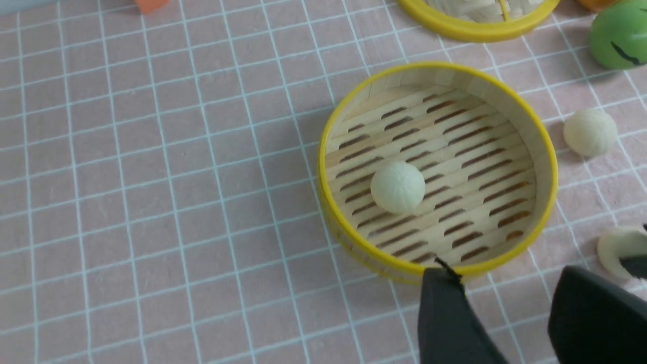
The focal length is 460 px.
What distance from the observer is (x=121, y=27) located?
0.54m

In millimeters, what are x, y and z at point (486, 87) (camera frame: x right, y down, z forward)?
(154, -97, 444)

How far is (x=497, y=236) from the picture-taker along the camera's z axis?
42.4 centimetres

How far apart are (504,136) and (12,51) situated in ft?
1.81

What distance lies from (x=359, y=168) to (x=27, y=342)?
0.35m

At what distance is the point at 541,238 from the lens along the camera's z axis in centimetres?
47.3

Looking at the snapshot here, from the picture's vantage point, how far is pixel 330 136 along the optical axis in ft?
1.42

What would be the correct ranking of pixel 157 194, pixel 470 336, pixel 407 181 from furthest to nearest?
pixel 157 194 → pixel 407 181 → pixel 470 336

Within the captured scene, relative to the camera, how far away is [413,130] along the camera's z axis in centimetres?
46.7

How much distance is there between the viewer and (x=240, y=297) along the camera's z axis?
1.440 feet

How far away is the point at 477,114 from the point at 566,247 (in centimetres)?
16.5

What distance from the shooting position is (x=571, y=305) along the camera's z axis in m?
0.10

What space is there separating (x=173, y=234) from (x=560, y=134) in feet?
1.41

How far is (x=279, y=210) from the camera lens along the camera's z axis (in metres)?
0.47

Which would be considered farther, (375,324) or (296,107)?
(296,107)

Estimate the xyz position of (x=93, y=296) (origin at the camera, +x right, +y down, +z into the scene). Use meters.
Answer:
(-0.222, 0.104, 0.438)

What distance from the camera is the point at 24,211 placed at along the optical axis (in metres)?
0.46

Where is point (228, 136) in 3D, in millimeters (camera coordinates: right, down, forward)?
(-106, -55, 492)

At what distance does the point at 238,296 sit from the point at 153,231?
4.32 inches

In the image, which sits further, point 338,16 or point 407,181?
point 338,16

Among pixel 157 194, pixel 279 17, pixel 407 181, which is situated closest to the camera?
pixel 407 181

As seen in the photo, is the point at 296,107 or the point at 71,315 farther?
the point at 296,107

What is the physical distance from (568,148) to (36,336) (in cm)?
57.0
